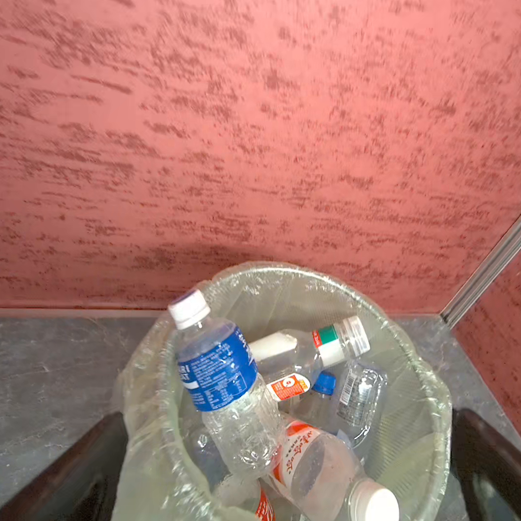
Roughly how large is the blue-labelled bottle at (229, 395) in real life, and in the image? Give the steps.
Real size ≈ 16.3 cm
Edges: (182, 296), (267, 473)
Size in pixels = √((267 - 182)² + (473 - 296)²) = 196 px
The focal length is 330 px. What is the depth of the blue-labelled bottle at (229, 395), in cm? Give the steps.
Distance = focal length · real size / size in pixels = 330 · 16.3 / 196 = 27.4 cm
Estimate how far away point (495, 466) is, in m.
0.076
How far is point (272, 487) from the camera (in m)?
0.314
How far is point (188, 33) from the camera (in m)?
0.376
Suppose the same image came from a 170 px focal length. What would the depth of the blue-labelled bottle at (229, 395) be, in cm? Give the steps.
Distance = focal length · real size / size in pixels = 170 · 16.3 / 196 = 14.1 cm
